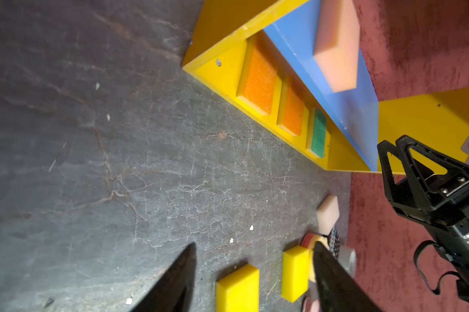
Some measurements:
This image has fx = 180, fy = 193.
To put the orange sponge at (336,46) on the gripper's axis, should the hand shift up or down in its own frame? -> up
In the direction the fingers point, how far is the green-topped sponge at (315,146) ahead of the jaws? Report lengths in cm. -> 36.1
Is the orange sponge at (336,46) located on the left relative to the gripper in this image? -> No.
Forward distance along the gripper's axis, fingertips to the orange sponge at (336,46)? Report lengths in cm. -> 16.0
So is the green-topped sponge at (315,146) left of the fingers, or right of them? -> right
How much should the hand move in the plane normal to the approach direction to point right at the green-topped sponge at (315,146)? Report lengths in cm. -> right 16.1; down 12.0
